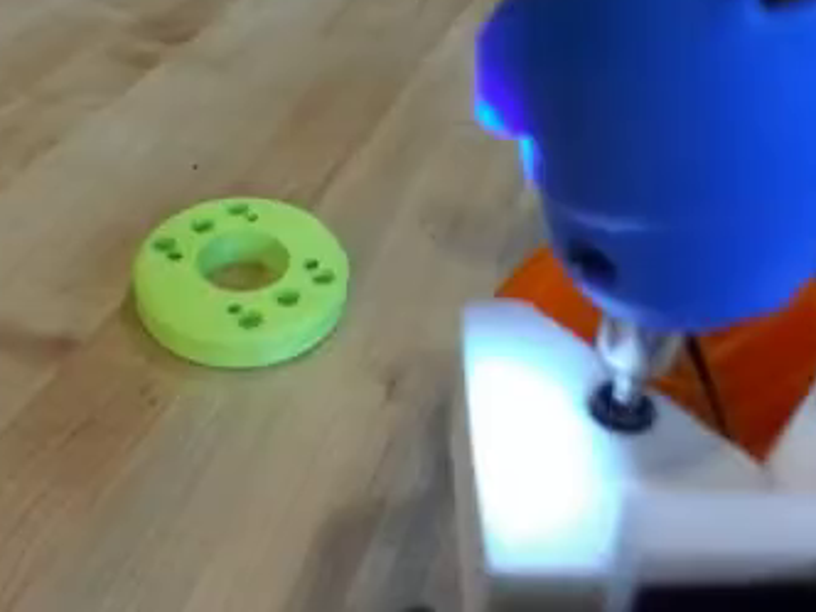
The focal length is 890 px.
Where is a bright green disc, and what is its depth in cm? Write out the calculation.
Pixel: (242, 264)
Edge pixels: (133, 283), (347, 283)
Size in pixels = 347 − 133 = 214 px
Physical size ≈ 8.6 cm
Distance = focal length × physical size ÷ size in pixels = 890 × 8.6 ÷ 214 = 35.8 cm
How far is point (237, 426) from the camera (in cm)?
33.4
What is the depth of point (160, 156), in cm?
45.9
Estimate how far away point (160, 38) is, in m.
0.55
